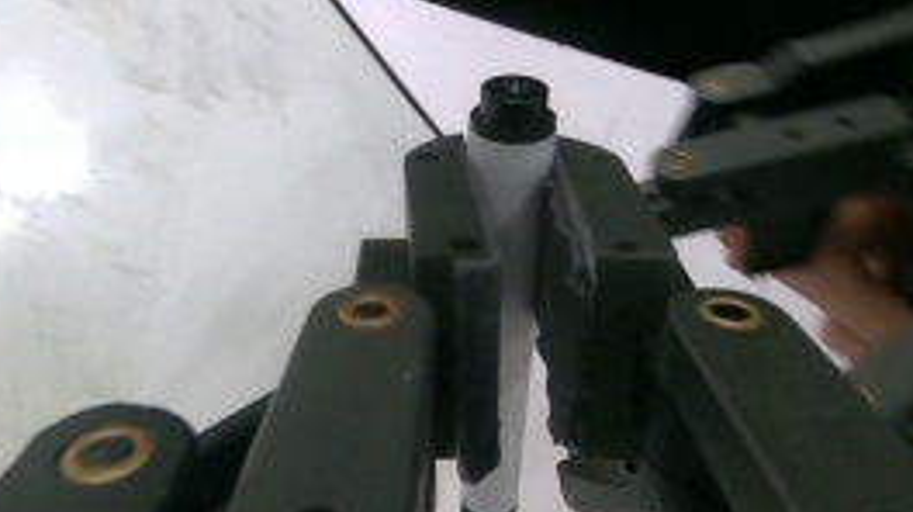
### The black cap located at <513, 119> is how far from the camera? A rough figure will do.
The camera is 10 cm from the black cap located at <513, 119>.

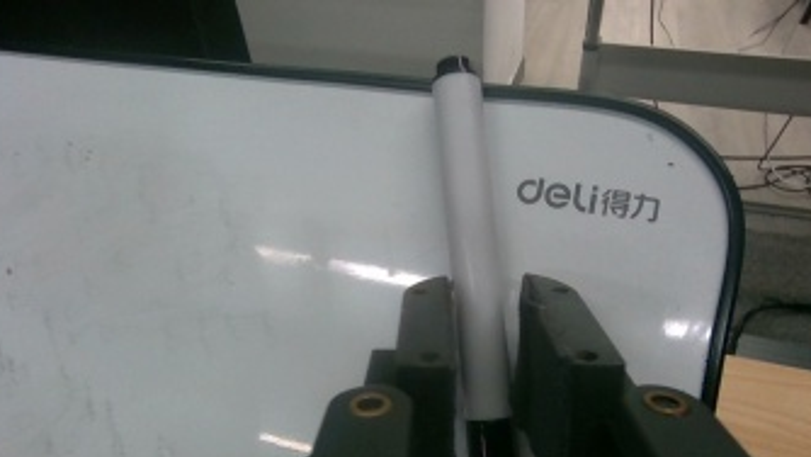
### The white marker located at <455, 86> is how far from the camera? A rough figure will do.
The camera is 10 cm from the white marker located at <455, 86>.

